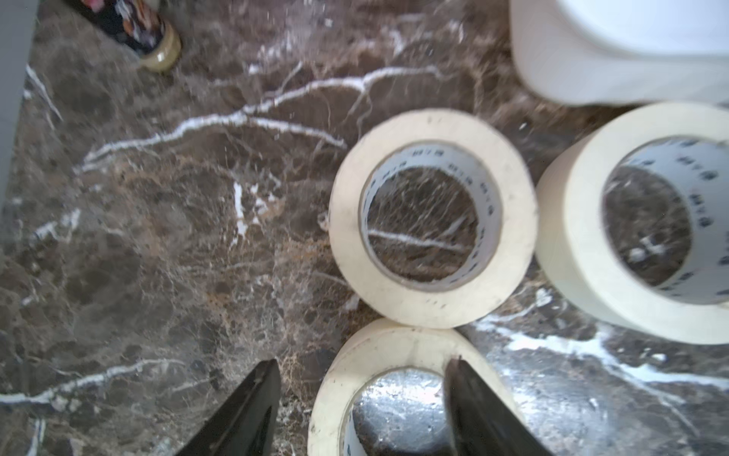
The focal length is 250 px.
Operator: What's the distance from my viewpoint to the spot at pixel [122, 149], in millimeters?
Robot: approximately 216 millimeters
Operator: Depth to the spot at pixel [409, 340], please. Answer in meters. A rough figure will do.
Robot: approximately 0.14 meters
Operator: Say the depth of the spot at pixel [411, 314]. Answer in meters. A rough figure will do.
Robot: approximately 0.14 meters
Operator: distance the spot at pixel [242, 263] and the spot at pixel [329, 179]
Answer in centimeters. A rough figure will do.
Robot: approximately 9 centimeters
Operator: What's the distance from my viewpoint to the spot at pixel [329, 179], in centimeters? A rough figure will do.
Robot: approximately 19 centimeters
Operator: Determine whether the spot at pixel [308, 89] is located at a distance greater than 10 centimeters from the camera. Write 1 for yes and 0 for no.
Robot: 1
